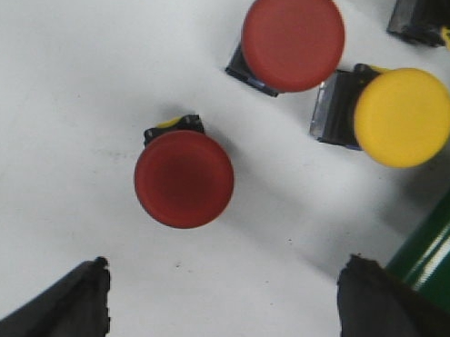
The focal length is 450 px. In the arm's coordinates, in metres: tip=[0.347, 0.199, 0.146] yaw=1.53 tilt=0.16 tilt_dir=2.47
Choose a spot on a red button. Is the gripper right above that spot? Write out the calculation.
Red button: pixel (185, 173)
Going straight down, the gripper lands at: (198, 191)
Gap right in the image ≈ -0.010 m
Gap up in the image ≈ 0.025 m
Image right, in the arm's axes = (cos(yaw), sin(yaw)) = (cos(1.53), sin(1.53)) = (0.041, 0.999)
Image up, in the arm's axes = (-sin(yaw), cos(yaw)) = (-0.999, 0.041)
Move = gap right * image right + gap up * image up = -0.010 * (0.041, 0.999) + 0.025 * (-0.999, 0.041) = (-0.025, -0.009) m
Target = tip + move = (0.347, 0.199) + (-0.025, -0.009) = (0.322, 0.190) m
Length of the move = sqrt((-0.025)^2 + (-0.009)^2) = 0.027 m
Lined up (within 0.02 m)? 0.027 >= 0.02, so no
